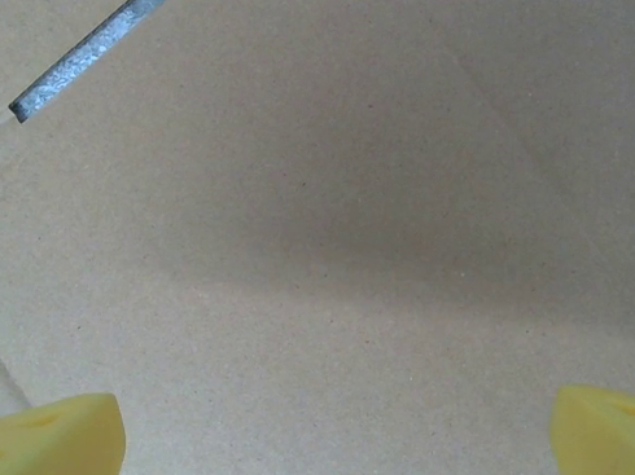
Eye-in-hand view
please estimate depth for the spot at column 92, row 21 148 millimetres
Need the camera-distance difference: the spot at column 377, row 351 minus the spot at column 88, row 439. 58 millimetres
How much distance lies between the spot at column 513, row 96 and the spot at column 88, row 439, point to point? 124 millimetres
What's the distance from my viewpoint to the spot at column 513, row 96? 132 millimetres
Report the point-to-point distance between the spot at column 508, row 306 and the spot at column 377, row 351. 38 millimetres
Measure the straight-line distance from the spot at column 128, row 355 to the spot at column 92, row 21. 100 millimetres
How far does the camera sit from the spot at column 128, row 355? 155 millimetres
